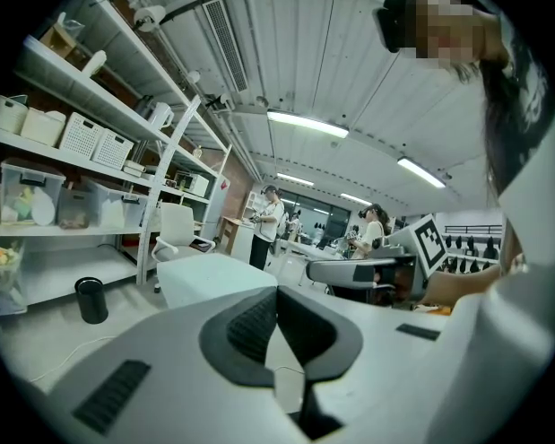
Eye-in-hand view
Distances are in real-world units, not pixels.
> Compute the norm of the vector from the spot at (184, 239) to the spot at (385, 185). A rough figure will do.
4.6m
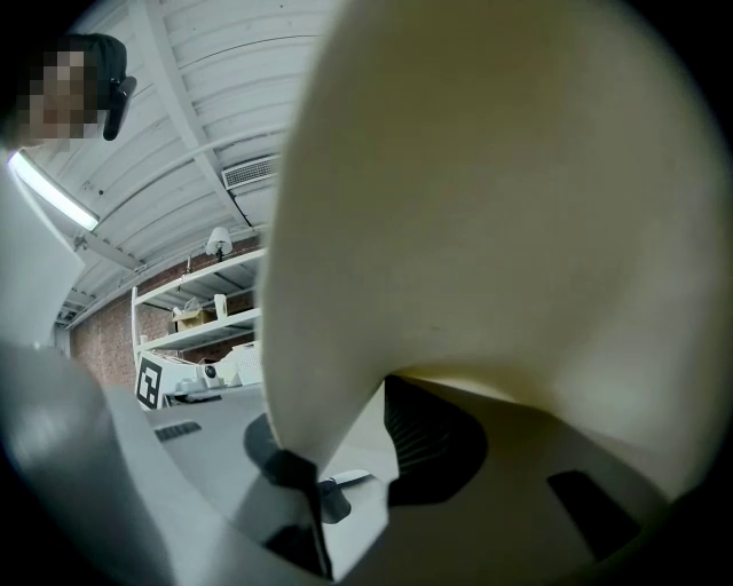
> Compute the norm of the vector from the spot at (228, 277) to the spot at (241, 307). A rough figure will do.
0.4m
